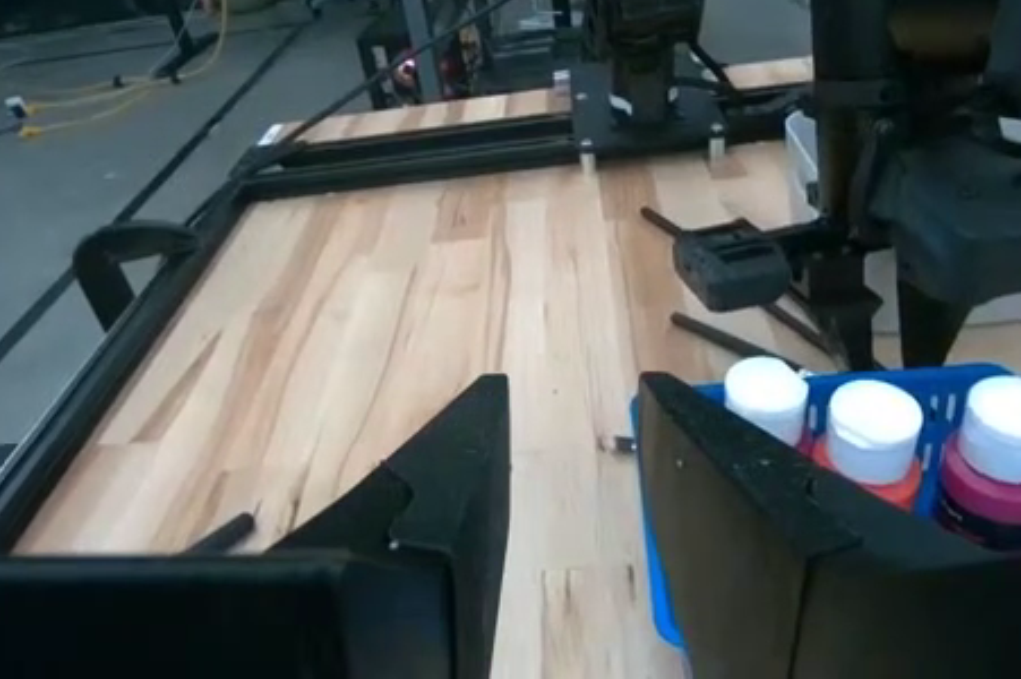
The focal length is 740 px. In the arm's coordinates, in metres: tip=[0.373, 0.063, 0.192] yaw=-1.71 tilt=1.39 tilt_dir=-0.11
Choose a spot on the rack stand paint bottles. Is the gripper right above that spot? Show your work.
Rack stand paint bottles: at (874, 437)
Going straight down, the gripper lands: below the picture
Gap right in the picture ≈ 0.084 m
Gap up in the picture ≈ 0.084 m
Picture right, in the arm's axes = (cos(yaw), sin(yaw)) = (cos(-1.71), sin(-1.71)) = (-0.139, -0.990)
Picture up, in the arm's axes = (-sin(yaw), cos(yaw)) = (0.990, -0.139)
Move = gap right × picture right + gap up × picture up = 0.084 × (-0.139, -0.990) + 0.084 × (0.990, -0.139) = (0.071, -0.095) m
New position = tip + move = (0.373, 0.063) + (0.071, -0.095) = (0.444, -0.032) m
Length of the move = √(0.071² + (-0.095)²) = 0.119 m
Lined up (within 0.02 m)? 0.119 ≥ 0.02, so no
